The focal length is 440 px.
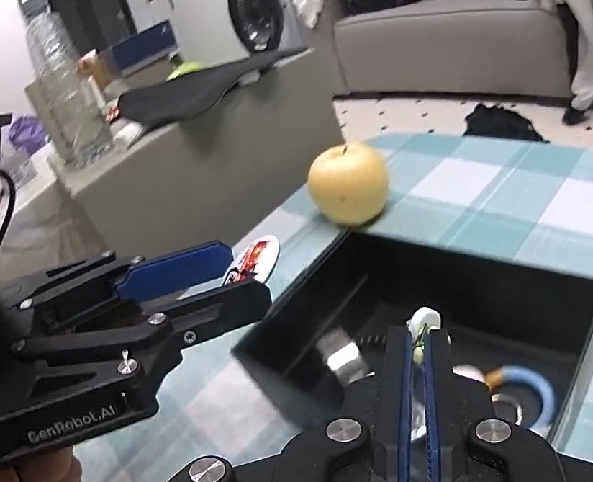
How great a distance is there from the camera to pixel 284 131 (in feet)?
1.807

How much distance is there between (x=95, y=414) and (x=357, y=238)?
0.687 ft

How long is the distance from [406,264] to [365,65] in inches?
60.19

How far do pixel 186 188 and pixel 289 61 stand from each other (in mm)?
205

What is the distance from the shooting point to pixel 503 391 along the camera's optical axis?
0.754 ft

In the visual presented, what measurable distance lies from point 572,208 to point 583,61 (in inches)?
36.73

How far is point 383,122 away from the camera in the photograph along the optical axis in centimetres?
151.3

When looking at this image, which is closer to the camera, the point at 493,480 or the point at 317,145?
the point at 493,480

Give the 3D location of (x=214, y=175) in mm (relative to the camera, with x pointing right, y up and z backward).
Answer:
(-98, 74, -509)

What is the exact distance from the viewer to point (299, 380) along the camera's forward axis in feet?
0.936

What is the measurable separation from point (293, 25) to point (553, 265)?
6.499 feet

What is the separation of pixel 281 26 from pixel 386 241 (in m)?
2.098

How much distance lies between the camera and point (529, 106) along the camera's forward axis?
1.223 metres

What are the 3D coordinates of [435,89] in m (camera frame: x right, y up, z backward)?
(0.479, 0.547, -1.472)

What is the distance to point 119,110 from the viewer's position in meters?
0.502

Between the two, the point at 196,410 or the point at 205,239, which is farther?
the point at 205,239

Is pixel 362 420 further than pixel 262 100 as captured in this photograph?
No

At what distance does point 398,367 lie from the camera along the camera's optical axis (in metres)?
0.100

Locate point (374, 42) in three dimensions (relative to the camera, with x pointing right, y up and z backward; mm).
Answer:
(260, 734, -1517)

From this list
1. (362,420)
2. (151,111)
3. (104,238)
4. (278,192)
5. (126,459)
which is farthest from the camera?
(278,192)

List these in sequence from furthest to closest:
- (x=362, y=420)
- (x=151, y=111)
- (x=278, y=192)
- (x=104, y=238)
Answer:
(x=278, y=192) → (x=151, y=111) → (x=104, y=238) → (x=362, y=420)

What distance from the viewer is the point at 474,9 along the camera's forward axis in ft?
3.820

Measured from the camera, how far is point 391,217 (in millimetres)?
418
